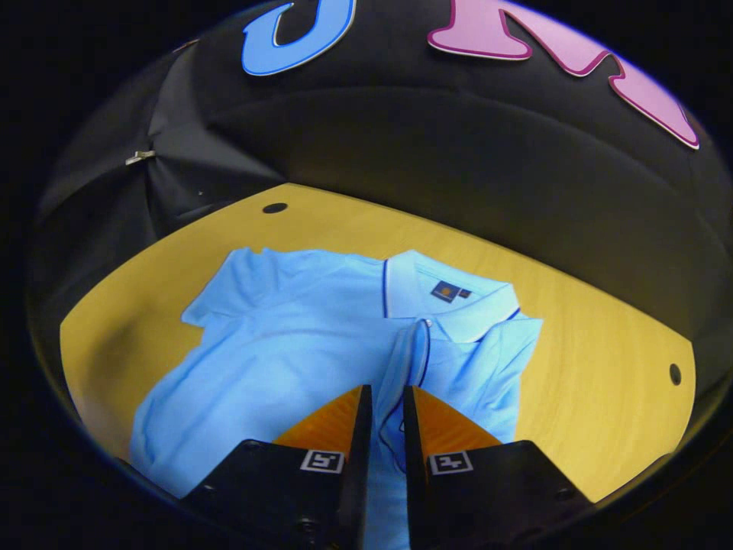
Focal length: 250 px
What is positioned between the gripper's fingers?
Part of the light blue shirt
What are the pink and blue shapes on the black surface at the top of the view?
They are large decorative letters.
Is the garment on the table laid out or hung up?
Laid out on the table
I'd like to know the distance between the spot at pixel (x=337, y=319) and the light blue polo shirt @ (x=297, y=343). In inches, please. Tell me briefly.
I'd say 1.9in.
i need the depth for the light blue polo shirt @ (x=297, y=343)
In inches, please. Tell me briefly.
8.4in or so.
